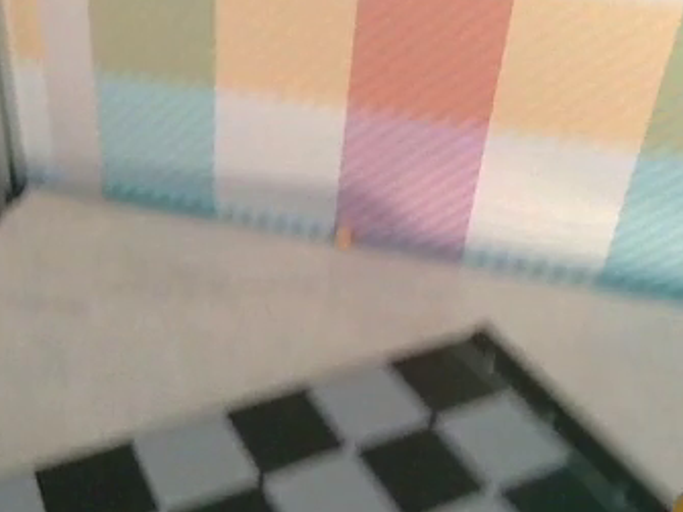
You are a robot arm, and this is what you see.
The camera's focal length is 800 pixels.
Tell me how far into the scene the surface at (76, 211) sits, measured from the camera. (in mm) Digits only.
524

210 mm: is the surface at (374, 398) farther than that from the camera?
yes

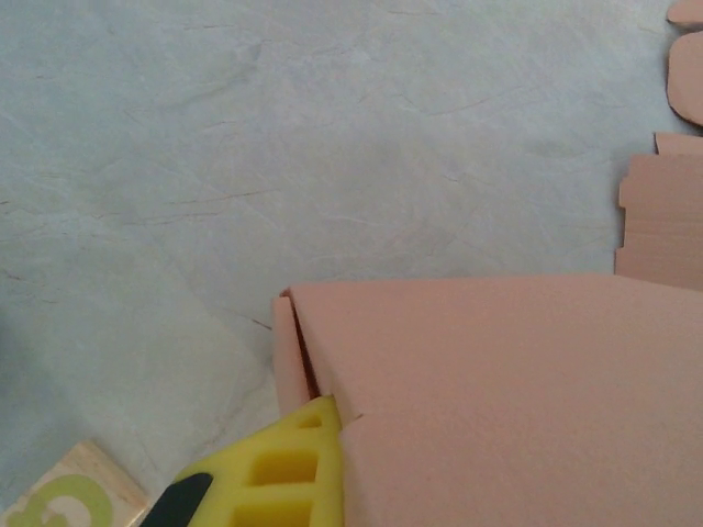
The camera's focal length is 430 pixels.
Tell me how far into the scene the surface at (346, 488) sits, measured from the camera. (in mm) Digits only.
61

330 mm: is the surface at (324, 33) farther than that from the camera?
no

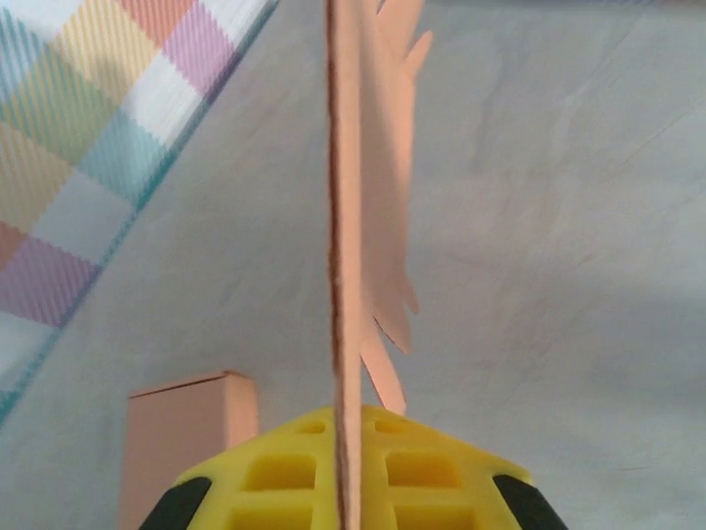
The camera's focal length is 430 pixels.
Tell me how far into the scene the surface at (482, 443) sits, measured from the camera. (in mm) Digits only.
313

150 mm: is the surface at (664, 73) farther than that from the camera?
yes

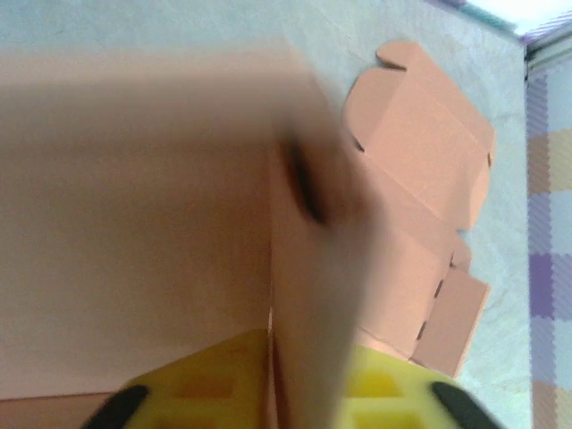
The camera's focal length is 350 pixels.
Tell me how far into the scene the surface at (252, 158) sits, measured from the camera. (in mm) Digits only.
281

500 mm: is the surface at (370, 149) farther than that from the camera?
no

